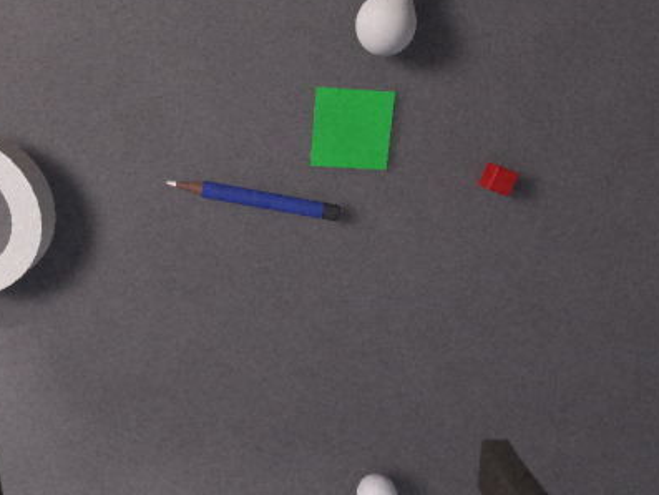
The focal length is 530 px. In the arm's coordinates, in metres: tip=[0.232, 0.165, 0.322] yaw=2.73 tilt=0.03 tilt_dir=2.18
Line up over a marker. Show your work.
Marker: at (261, 200)
Where the gripper would land: (260, 192)
Gap right in the picture ≈ 0.001 m
Gap up in the picture ≈ -0.004 m
Picture right, in the arm's axes = (cos(yaw), sin(yaw)) = (cos(2.73), sin(2.73)) = (-0.916, 0.400)
Picture up, in the arm's axes = (-sin(yaw), cos(yaw)) = (-0.400, -0.916)
Move = gap right × picture right + gap up × picture up = 0.001 × (-0.916, 0.400) + (-0.004) × (-0.400, -0.916) = (0.001, 0.004) m
Target = tip + move = (0.232, 0.165) + (0.001, 0.004) = (0.233, 0.169) m
Length of the move = √(0.001² + 0.004²) = 0.004 m
Lined up already (within 0.02 m)? 0.004 < 0.02, so yes
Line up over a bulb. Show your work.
Bulb: at (390, 10)
Where the gripper would land: (260, 192)
Gap right in the picture ≈ 0.081 m
Gap up in the picture ≈ 0.114 m
Picture right, in the arm's axes = (cos(yaw), sin(yaw)) = (cos(2.73), sin(2.73)) = (-0.916, 0.400)
Picture up, in the arm's axes = (-sin(yaw), cos(yaw)) = (-0.400, -0.916)
Move = gap right × picture right + gap up × picture up = 0.081 × (-0.916, 0.400) + 0.114 × (-0.400, -0.916) = (-0.120, -0.072) m
Target = tip + move = (0.232, 0.165) + (-0.120, -0.072) = (0.112, 0.093) m
Length of the move = √((-0.120)² + (-0.072)²) = 0.140 m
Lined up already (within 0.02 m)? 0.140 ≥ 0.02, so no
